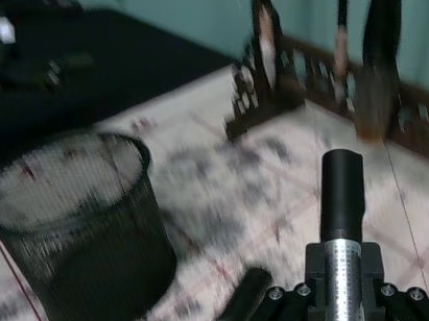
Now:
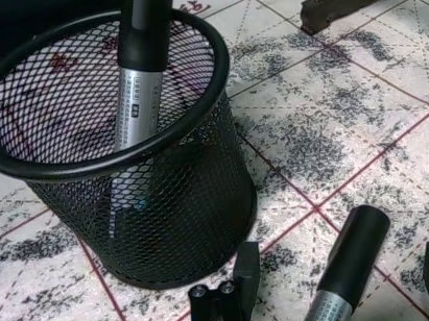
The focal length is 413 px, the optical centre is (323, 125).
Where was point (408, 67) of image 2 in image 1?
[302, 164]
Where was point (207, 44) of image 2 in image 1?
[137, 151]
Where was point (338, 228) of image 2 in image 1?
[236, 286]
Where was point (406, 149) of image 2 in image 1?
[293, 225]
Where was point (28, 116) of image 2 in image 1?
[7, 207]
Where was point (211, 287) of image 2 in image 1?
out of view
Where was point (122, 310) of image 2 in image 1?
out of view
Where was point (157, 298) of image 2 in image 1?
out of view
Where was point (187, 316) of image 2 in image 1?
out of view
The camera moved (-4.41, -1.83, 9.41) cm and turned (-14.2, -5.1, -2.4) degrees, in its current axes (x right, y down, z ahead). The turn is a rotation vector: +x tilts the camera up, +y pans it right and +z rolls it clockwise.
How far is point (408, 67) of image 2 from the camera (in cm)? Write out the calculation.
In image 1: (302, 164)
Lens distortion: small
Without the rotation = (302, 164) rotated by (14.2, 5.1, 2.4) degrees = (339, 61)
Disparity in x = 339 - 408 = -69 px
Pixels from centre = 339 - 323 = 16 px
Depth = (focal length * move right - pixels from centre * move ahead) / disparity = (413 * (-4.41) - 16 * 9.41) / (-69) = (-1821.33 - 150.56) / (-69) = -1971.89 / (-69) = 28.6 cm
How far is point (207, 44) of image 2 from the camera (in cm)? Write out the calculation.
In image 1: (137, 151)
Lens distortion: small
Without the rotation = (137, 151) rotated by (14.2, 5.1, 2.4) degrees = (178, 42)
Disparity in x = 178 - 207 = -29 px
Pixels from centre = 178 - 323 = -145 px
Depth = (focal length * move right - pixels from centre * move ahead) / disparity = (413 * (-4.41) - (-145) * 9.41) / (-29) = (-1821.33 - (-1364.45)) / (-29) = -456.88 / (-29) = 15.8 cm
